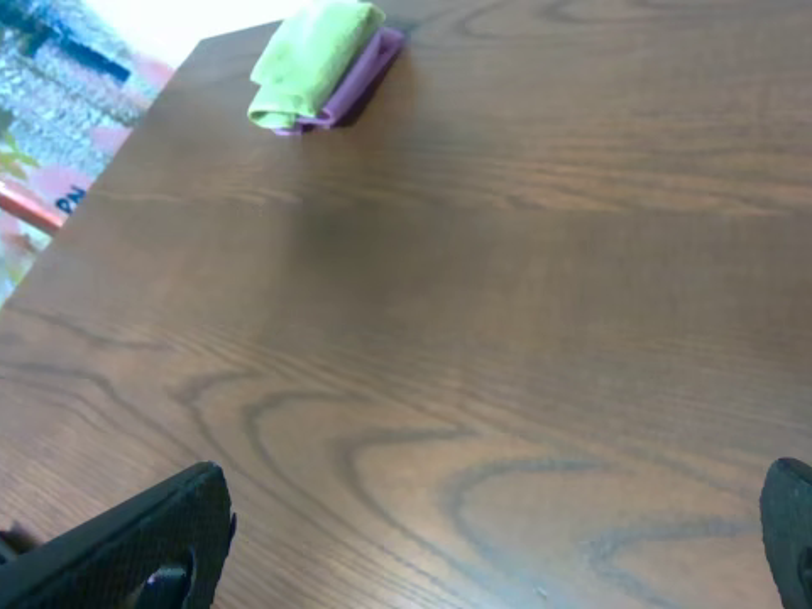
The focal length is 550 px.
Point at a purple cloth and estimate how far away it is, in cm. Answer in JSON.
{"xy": [384, 44], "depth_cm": 63.4}
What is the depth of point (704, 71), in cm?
42.4
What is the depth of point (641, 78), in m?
0.45
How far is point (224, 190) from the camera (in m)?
0.66
